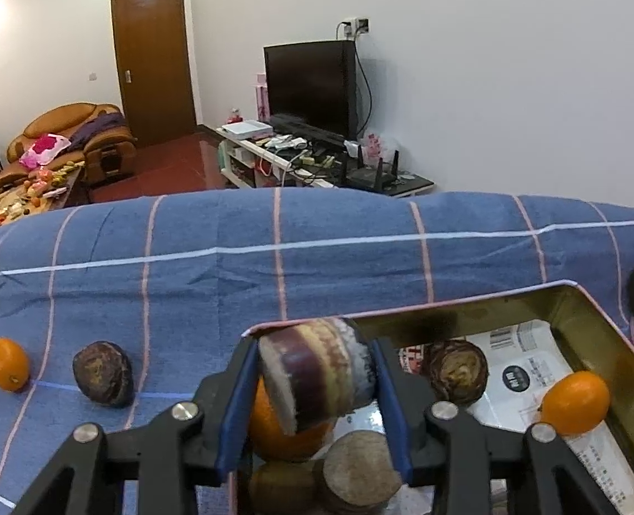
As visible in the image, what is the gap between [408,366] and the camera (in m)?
0.176

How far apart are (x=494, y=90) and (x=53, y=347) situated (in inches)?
47.09

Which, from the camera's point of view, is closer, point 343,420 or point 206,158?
point 343,420

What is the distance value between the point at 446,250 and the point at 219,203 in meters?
0.152

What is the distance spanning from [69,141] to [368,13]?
2.897m

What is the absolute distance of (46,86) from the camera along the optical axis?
255.7 cm

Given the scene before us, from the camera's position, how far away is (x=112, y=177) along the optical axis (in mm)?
2670

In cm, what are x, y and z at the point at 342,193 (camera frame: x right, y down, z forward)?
(1.7, -4.4, 22.9)

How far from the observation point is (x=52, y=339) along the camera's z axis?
188mm

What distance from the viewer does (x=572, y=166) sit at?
75.4cm

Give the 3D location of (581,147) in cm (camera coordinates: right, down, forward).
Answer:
(74.3, -31.1, 70.5)

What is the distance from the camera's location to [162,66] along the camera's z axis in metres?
3.309

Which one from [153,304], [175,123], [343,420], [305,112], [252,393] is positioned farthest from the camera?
[175,123]

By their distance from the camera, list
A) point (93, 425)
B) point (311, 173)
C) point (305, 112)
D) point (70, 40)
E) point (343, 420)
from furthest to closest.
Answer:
point (70, 40)
point (305, 112)
point (311, 173)
point (343, 420)
point (93, 425)

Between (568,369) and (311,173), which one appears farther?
(311,173)

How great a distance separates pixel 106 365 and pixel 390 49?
1438 millimetres

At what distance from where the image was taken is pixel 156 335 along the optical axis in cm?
19.2

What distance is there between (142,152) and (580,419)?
166.49 inches

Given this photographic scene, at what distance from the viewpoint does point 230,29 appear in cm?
240.9

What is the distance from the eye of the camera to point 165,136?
3.764 metres

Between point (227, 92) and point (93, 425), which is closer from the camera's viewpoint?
point (93, 425)

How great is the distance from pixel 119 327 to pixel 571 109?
108.0cm

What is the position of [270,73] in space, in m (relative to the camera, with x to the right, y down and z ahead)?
(-0.260, -1.055, 1.734)
